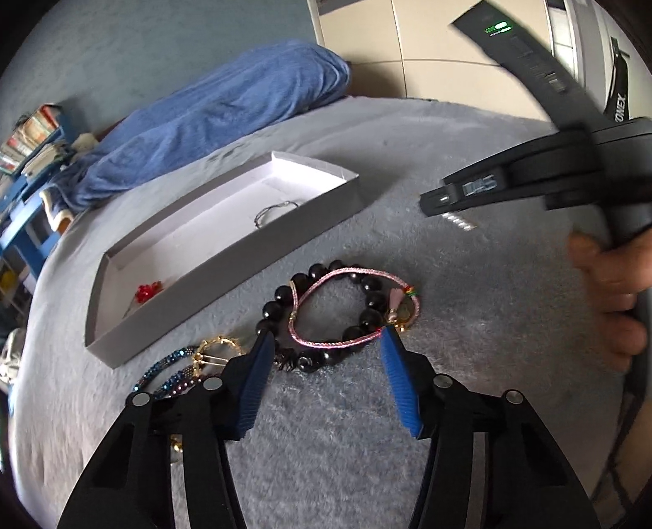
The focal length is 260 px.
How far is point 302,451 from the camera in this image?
100 mm

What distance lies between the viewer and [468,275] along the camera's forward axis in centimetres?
16.0

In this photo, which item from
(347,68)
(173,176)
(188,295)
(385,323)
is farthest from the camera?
(347,68)

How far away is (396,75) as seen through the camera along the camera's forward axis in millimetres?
1215

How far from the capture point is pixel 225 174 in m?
0.326

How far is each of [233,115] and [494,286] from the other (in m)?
0.983

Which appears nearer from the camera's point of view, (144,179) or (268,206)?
(268,206)

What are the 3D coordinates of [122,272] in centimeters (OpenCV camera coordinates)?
(-27.7, 0.9, 26.5)

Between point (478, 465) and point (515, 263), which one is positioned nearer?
point (478, 465)

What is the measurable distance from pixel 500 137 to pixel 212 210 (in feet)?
1.712

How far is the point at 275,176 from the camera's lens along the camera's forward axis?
0.354 metres

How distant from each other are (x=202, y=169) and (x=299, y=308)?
1.709ft

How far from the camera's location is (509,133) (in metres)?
0.374

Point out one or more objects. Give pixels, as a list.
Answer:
- blue beaded bracelet [170, 372]
- black bead bracelet [315, 361]

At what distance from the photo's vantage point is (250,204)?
30.5cm

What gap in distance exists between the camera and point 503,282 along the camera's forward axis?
0.481 feet

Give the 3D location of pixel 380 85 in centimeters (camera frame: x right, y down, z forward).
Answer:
(35.5, -118.7, 135.9)

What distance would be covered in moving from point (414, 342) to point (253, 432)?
10.3cm
